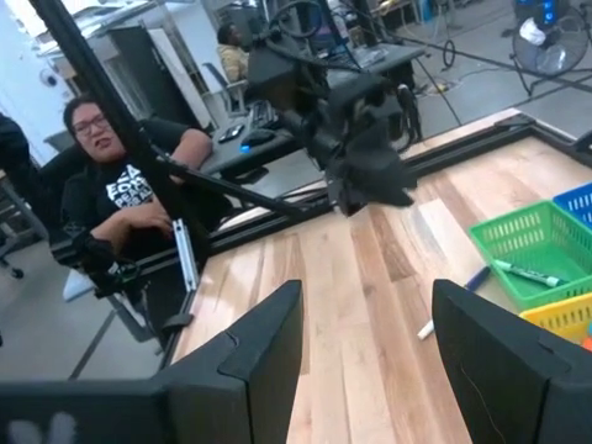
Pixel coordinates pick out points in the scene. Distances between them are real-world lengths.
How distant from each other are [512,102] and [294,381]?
3357 mm

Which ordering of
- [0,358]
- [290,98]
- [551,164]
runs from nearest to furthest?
[290,98]
[551,164]
[0,358]

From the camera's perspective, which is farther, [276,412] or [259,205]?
[259,205]

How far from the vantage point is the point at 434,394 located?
39.6 centimetres

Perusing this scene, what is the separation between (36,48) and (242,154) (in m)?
3.577

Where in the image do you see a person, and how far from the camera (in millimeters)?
(107,185), 1065 millimeters

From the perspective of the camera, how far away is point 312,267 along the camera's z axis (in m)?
0.689

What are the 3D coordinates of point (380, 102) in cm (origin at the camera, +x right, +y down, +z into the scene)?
(8.5, -12.0, 39.6)

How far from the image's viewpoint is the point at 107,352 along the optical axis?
2.299 m

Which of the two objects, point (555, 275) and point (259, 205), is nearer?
point (555, 275)

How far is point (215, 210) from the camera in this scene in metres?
0.931

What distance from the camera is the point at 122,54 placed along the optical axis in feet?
12.324

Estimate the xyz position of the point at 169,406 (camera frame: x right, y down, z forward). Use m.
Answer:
(-0.012, 0.017, 0.038)

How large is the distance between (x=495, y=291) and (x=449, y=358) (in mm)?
438

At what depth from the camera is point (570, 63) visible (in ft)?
9.266

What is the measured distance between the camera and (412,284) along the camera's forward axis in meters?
0.547

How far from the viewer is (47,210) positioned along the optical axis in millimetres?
884

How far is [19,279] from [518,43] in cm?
494.7
